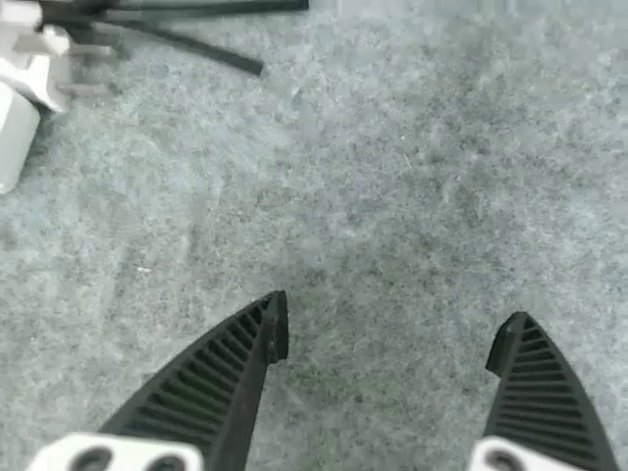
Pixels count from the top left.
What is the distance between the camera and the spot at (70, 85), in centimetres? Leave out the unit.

14.6

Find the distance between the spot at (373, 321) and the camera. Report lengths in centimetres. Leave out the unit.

14.2

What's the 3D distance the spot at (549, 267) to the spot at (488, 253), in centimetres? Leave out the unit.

2.0

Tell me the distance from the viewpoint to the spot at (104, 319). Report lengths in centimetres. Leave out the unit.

14.1

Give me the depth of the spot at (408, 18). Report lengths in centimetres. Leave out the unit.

15.4

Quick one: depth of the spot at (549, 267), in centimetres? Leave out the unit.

14.5

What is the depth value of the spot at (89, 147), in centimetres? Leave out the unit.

14.7

